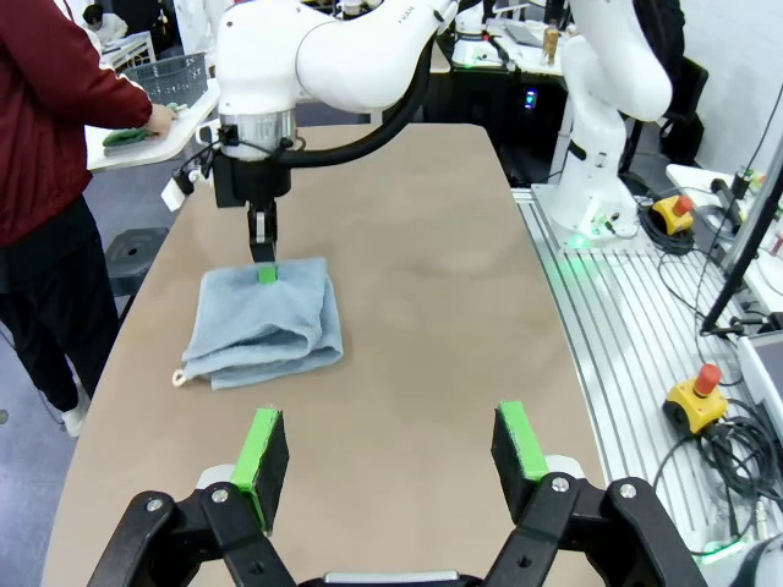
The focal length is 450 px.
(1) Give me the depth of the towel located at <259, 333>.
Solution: Approximately 50.6 cm
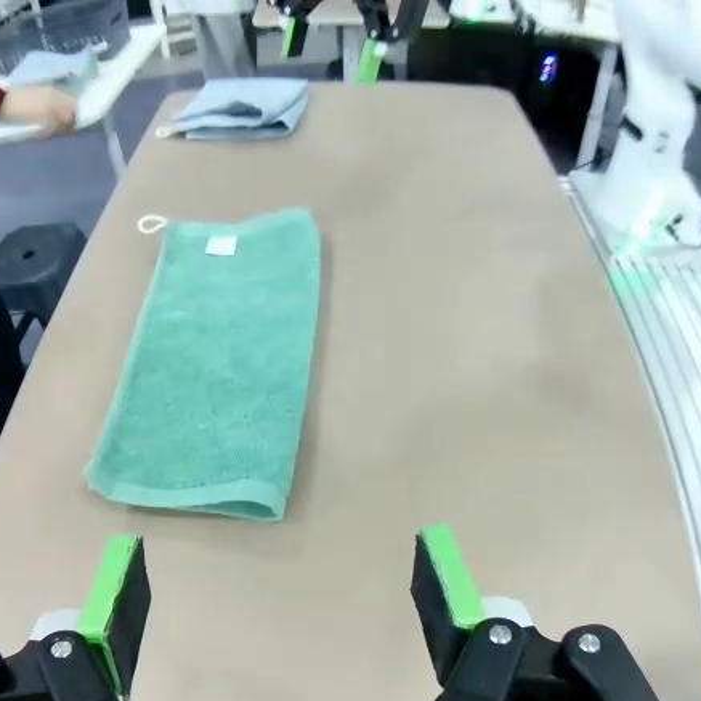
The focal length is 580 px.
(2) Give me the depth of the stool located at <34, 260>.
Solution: Approximately 142.8 cm
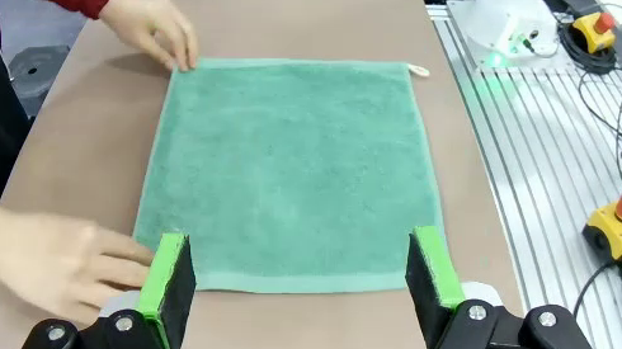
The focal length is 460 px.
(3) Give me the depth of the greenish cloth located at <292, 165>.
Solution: Approximately 53.0 cm
